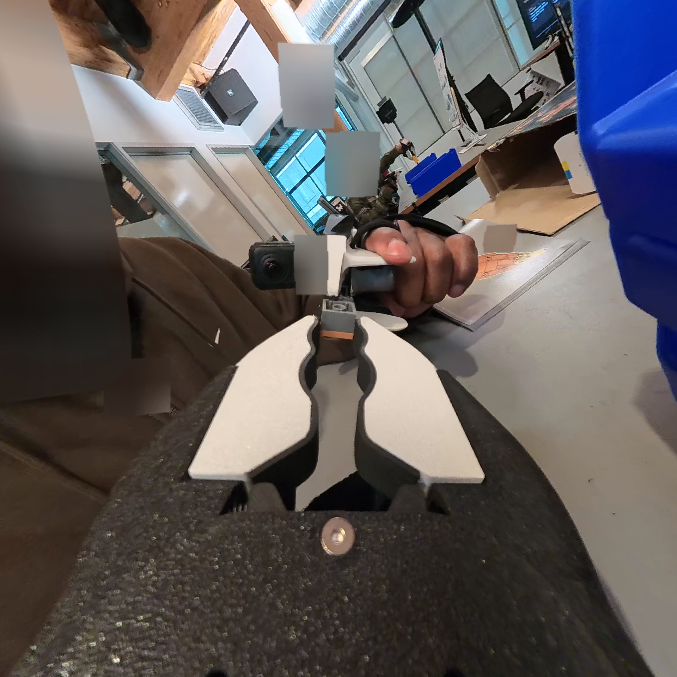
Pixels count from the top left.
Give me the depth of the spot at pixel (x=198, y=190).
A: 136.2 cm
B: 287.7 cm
B
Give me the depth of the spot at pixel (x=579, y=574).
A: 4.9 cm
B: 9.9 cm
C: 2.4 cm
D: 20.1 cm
A
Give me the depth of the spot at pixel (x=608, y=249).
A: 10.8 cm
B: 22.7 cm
B
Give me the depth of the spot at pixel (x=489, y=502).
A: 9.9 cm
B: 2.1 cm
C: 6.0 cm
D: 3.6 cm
C
